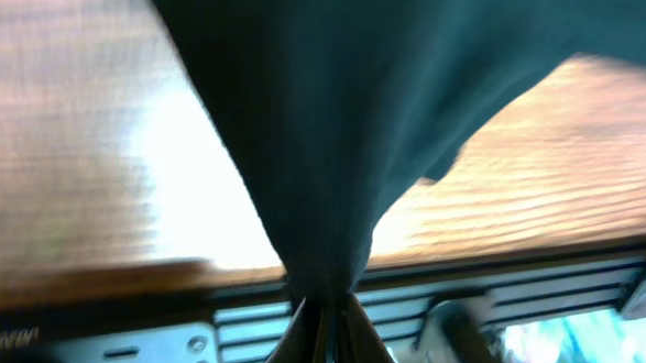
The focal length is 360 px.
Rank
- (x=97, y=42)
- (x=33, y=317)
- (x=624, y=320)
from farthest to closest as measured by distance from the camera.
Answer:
(x=624, y=320) → (x=33, y=317) → (x=97, y=42)

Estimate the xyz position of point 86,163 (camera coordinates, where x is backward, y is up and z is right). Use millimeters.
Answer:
(-153, 8, -100)

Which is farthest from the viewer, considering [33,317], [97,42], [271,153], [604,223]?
[604,223]

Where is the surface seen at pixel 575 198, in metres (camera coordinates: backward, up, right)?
(-0.230, -0.011, 0.167)

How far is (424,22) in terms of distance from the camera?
0.15 m

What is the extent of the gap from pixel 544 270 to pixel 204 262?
0.718 ft

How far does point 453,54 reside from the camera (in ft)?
0.53

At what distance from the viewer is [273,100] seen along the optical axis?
155 millimetres

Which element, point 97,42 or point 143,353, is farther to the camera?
point 143,353

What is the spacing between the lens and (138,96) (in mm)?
143

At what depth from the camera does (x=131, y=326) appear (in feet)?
0.58

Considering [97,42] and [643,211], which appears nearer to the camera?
[97,42]

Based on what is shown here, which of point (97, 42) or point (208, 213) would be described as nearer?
point (97, 42)

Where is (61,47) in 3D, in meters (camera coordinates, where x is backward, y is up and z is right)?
(-0.130, 0.048, -0.094)

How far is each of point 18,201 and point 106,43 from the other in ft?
0.27

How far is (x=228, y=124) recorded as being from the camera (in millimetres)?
157

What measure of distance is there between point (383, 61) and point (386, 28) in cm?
1.3

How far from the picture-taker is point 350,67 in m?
0.15

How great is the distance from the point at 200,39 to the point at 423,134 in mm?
110

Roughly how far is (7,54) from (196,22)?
0.07 metres

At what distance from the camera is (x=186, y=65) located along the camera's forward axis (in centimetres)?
14.1

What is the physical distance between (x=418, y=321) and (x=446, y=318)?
0.058 ft

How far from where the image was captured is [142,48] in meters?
0.14
